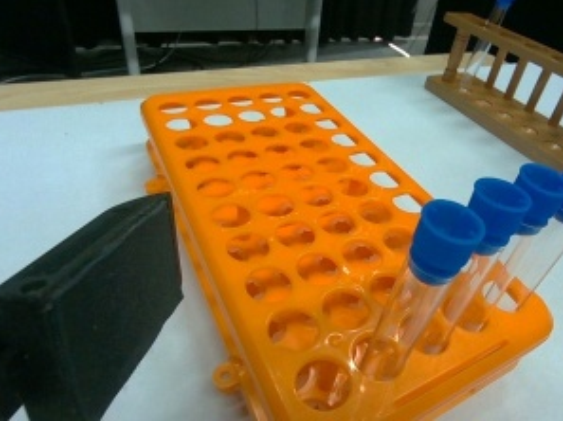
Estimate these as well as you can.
How much is the width of the blue cap at pixel column 448, row 234 in centimeters? Leave out the unit.
Answer:
1.4
i need the depth for the blue cap at pixel column 448, row 234
In centimeters, please. Leave out the unit.
Answer:
10.7
The orange rack at pixel column 298, row 201 is how far from the wooden rack at pixel column 531, row 131 in centimeters? Leave out the unit.
Answer:
29.1
Compute the depth of the blue-capped tube at pixel column 499, row 200 in camera coordinates. In centimeters, please. Leave out the unit.
Answer:
11.8
What is the length of the blue cap at pixel column 448, row 234 at its widest or tallest, whichever is longer in centimeters? Leave out the unit.
Answer:
2.2
Out of the orange rack at pixel column 298, row 201 and the wooden rack at pixel column 531, row 131, which is closer in?
Answer:
orange rack
